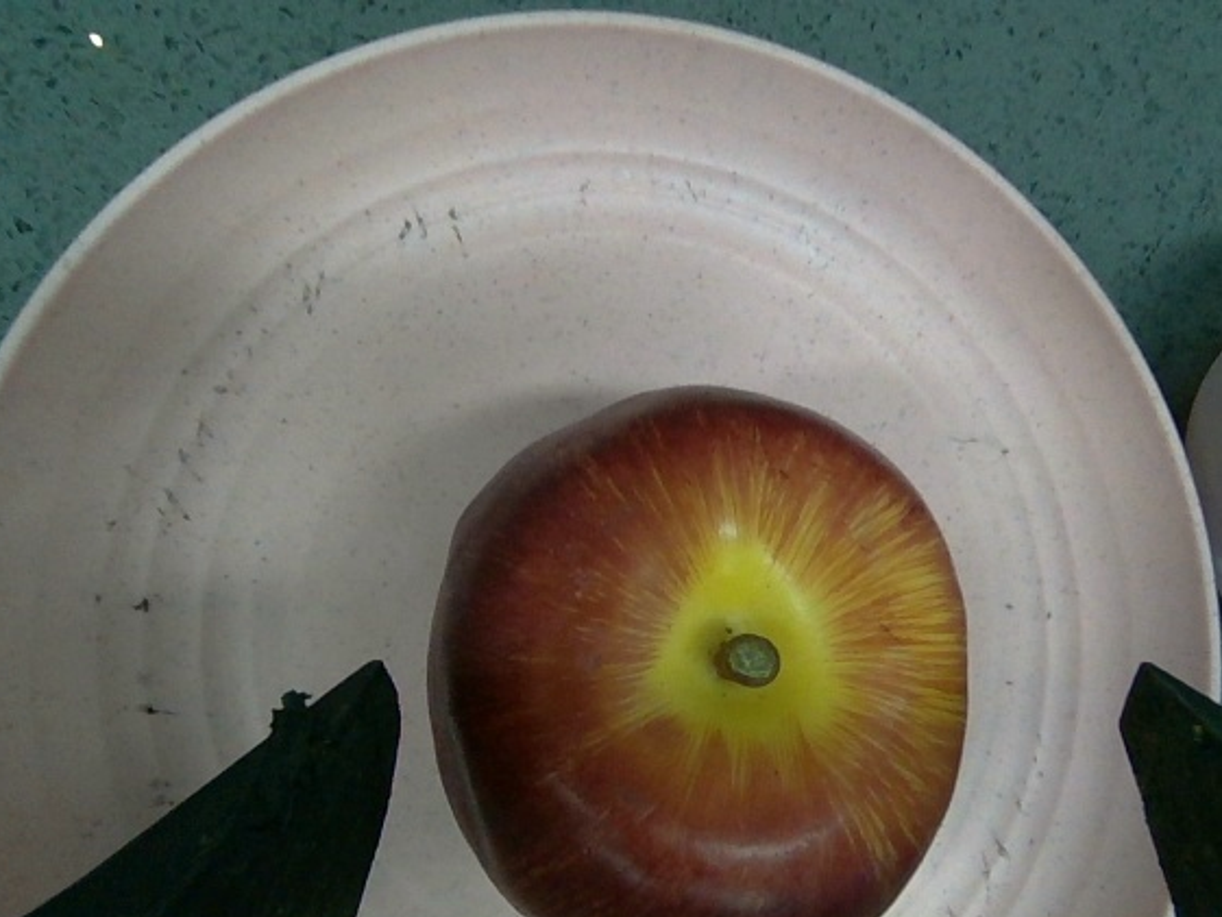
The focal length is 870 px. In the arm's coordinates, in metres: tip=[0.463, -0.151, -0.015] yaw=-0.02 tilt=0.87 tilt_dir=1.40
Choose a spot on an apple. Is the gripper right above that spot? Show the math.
Apple: pixel (698, 647)
Where the gripper would land: (757, 692)
Offset right in the picture ≈ -0.007 m
Offset up in the picture ≈ 0.005 m
Picture right, in the arm's axes = (cos(yaw), sin(yaw)) = (cos(-0.02), sin(-0.02)) = (1.000, -0.020)
Picture up, in the arm's axes = (-sin(yaw), cos(yaw)) = (0.020, 1.000)
Move = offset right × picture right + offset up × picture up = -0.007 × (1.000, -0.020) + 0.005 × (0.020, 1.000) = (-0.007, 0.005) m
Target = tip + move = (0.463, -0.151) + (-0.007, 0.005) = (0.456, -0.146) m
Length of the move = √((-0.007)² + 0.005²) = 0.009 m
Lined up (within 0.02 m)? 0.009 < 0.02, so yes
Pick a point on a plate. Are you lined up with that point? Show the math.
Plate: pixel (465, 234)
Where the gripper would land: (757, 692)
Offset right in the picture ≈ -0.043 m
Offset up in the picture ≈ 0.094 m
Picture right, in the arm's axes = (cos(yaw), sin(yaw)) = (cos(-0.02), sin(-0.02)) = (1.000, -0.020)
Picture up, in the arm's axes = (-sin(yaw), cos(yaw)) = (0.020, 1.000)
Move = offset right × picture right + offset up × picture up = -0.043 × (1.000, -0.020) + 0.094 × (0.020, 1.000) = (-0.041, 0.095) m
Target = tip + move = (0.463, -0.151) + (-0.041, 0.095) = (0.422, -0.056) m
Length of the move = √((-0.041)² + 0.095²) = 0.103 m
Lined up (within 0.02 m)? 0.103 ≥ 0.02, so no
